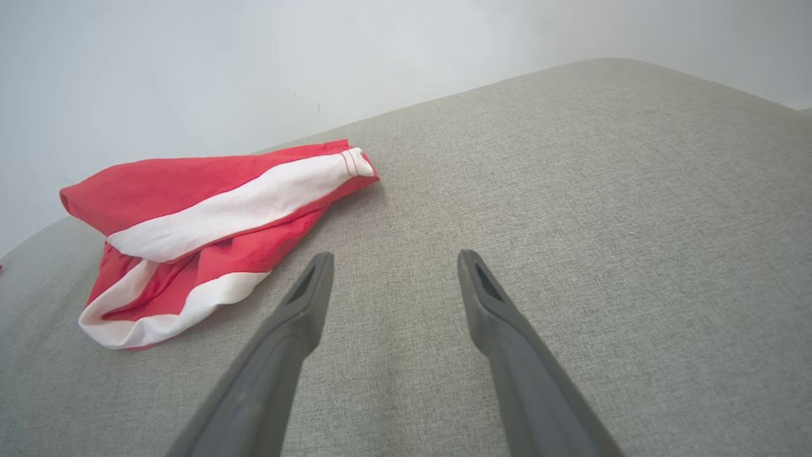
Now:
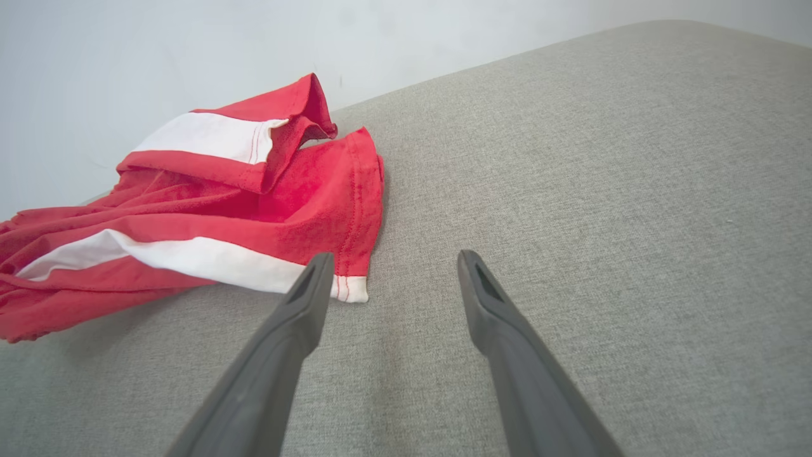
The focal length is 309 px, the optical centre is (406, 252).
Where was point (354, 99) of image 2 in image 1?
[328, 126]
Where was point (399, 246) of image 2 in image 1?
[361, 258]
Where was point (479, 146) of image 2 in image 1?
[435, 171]
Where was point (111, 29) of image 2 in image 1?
[97, 54]
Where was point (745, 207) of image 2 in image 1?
[645, 222]
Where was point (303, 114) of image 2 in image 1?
moved
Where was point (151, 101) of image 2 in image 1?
[134, 122]
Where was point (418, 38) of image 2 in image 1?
[391, 70]
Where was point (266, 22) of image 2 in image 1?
[248, 52]
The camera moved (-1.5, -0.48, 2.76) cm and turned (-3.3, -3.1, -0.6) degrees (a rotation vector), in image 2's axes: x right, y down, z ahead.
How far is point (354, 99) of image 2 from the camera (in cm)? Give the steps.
In image 1: (328, 126)
Lens distortion: small
Corrected for the turn = (328, 126) rotated by (3.3, 3.1, 0.6) degrees = (345, 106)
Parallax in x = 345 - 354 = -9 px, too small to triangulate
Depth ≈ 57.8 cm
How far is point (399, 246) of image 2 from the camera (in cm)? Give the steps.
In image 1: (361, 258)
Lens distortion: small
Corrected for the turn = (361, 258) rotated by (3.3, 3.1, 0.6) degrees = (378, 240)
Parallax in x = 378 - 399 = -21 px
Pixels from centre = 378 - 406 = -28 px
Depth = (focal length * move right - pixels from centre * move ahead) / parallax = (309 * (-1.5) - (-28) * 2.76) / (-21) = (-463.5 - (-77.28)) / (-21) = -386.22 / (-21) = 18.4 cm
